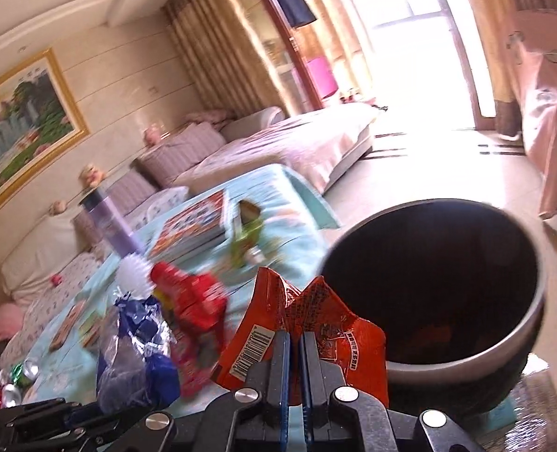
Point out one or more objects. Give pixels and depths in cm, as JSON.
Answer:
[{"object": "dark trash bin", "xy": [532, 317], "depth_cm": 10.9}, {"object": "orange snack wrapper", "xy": [331, 327], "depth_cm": 11.5}]

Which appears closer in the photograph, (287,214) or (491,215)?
(491,215)

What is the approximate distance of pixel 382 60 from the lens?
2.530 meters

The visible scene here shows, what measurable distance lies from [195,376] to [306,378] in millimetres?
180

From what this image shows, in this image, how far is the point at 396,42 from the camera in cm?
234.5

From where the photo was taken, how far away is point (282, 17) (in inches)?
75.02

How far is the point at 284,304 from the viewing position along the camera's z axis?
118 mm

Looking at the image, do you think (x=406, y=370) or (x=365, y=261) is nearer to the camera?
(x=406, y=370)

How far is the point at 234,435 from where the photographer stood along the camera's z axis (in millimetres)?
56

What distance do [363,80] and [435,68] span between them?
0.850 m

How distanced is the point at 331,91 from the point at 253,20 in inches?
46.27

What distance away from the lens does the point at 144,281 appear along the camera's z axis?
320 mm

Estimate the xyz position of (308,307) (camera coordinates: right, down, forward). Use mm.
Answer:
(13, 34, 117)

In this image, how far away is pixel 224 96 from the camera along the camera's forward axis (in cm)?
247.0

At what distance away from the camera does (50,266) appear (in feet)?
5.046

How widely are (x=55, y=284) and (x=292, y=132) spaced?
5.623 feet

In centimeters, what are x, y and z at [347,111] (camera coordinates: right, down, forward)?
(42.6, -73.5, 169.1)

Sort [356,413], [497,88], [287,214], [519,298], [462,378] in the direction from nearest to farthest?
[356,413]
[462,378]
[519,298]
[287,214]
[497,88]
